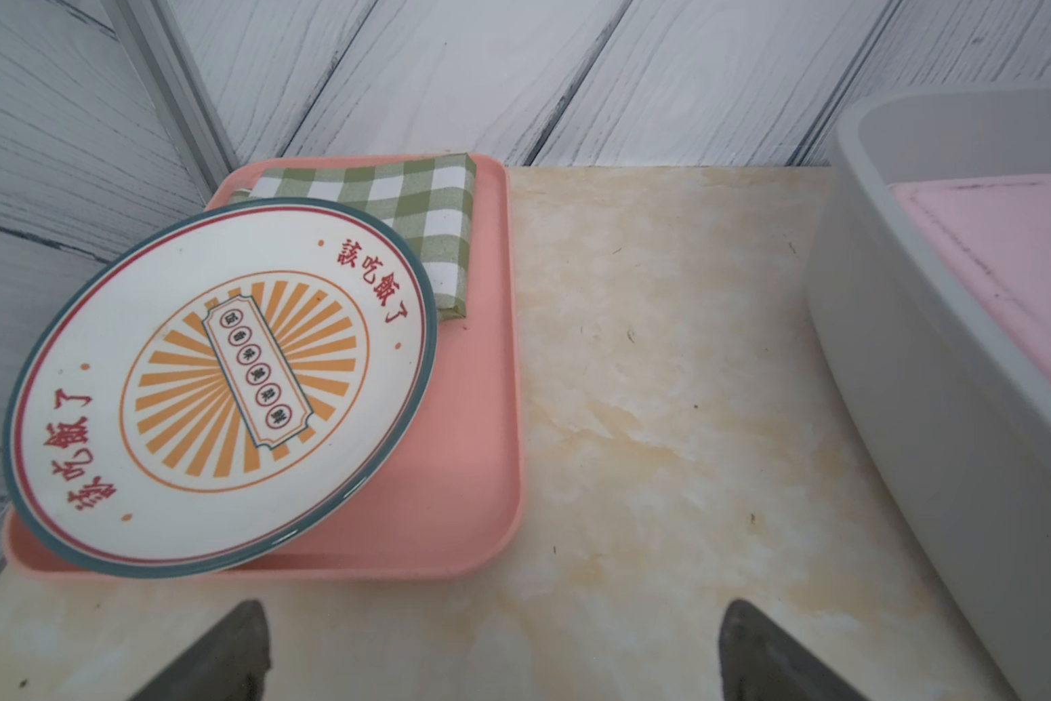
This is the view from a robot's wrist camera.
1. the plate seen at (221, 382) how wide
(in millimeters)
196 mm
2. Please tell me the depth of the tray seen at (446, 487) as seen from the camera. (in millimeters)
204 mm
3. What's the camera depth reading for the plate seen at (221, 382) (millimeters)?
230 mm
